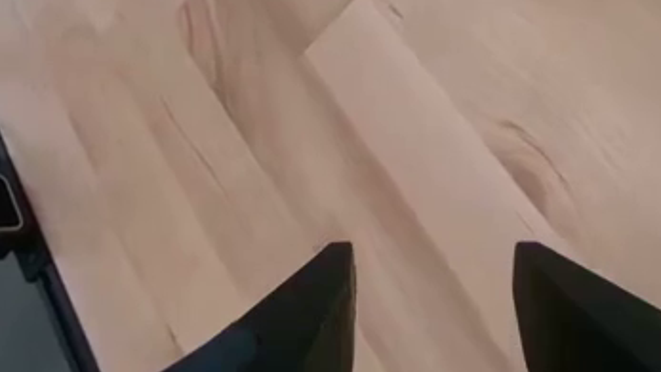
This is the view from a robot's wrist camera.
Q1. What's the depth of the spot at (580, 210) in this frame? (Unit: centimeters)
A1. Approximately 22.2 centimeters

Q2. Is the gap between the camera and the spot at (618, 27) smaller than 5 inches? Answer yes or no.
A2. No

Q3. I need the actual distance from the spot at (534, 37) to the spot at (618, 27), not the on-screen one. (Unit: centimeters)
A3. Approximately 3.1 centimeters

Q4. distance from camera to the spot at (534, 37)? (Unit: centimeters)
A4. Approximately 23.5 centimeters

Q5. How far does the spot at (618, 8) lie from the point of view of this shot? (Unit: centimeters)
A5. Approximately 21.8 centimeters

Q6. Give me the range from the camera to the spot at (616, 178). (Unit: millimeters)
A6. Approximately 216 millimeters

